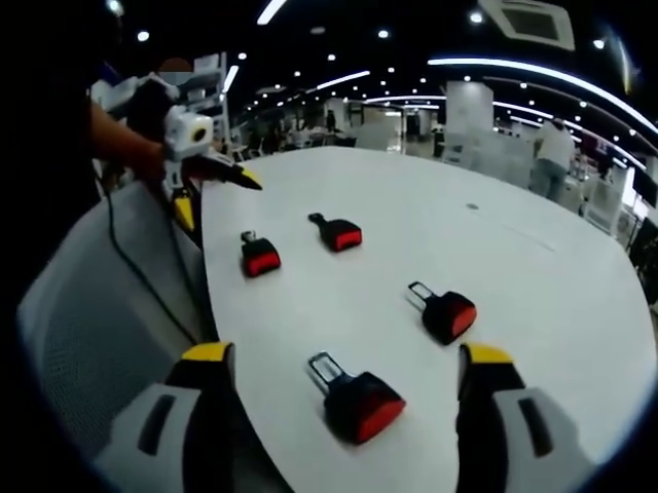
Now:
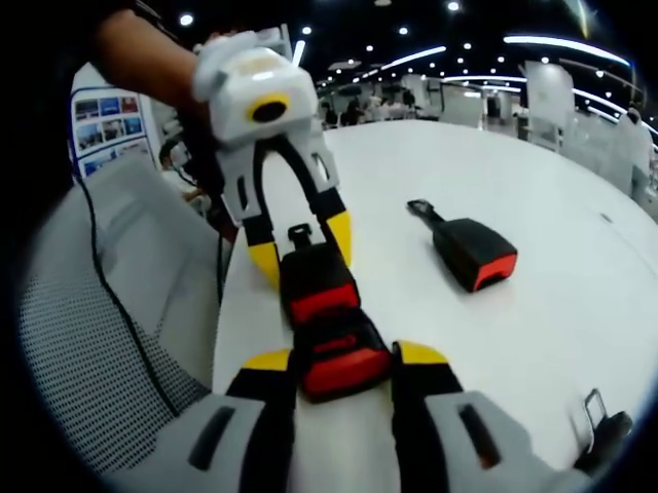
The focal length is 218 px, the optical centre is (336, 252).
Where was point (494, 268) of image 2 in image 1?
[346, 238]
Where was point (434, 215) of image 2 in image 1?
[322, 219]
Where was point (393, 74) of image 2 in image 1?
[316, 98]
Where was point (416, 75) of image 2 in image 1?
[339, 98]
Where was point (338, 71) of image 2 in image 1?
[264, 95]
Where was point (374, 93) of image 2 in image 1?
[297, 117]
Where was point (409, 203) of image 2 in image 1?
[309, 215]
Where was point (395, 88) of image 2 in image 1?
[317, 112]
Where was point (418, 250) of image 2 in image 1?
[312, 238]
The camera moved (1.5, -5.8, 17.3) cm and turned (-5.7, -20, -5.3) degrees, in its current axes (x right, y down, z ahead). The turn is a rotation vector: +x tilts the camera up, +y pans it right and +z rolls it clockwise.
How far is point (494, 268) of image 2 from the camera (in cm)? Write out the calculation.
Match in image 1: (346, 238)
Lens distortion: too large to triangulate
Depth by eye: about 12.9 cm
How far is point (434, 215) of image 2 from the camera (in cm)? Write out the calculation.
Match in image 1: (322, 219)
Lens distortion: too large to triangulate
Depth by eye: about 22.8 cm
